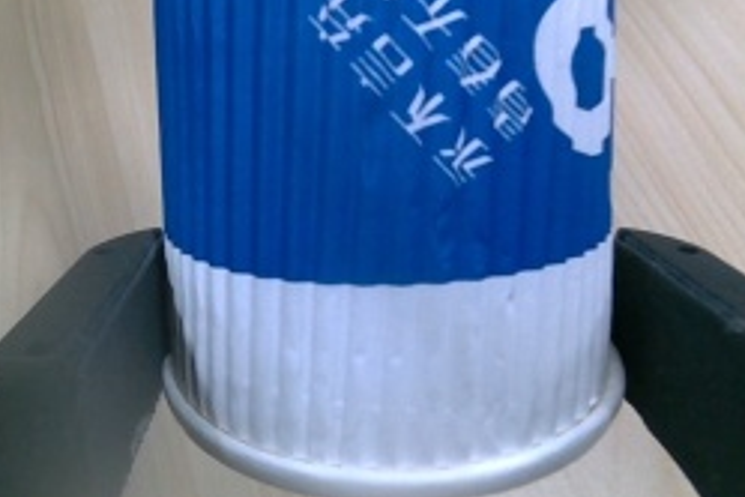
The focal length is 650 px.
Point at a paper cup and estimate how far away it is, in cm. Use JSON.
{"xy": [387, 22], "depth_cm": 6.4}
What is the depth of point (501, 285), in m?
0.07
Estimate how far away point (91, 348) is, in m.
0.07
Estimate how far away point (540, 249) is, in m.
0.07
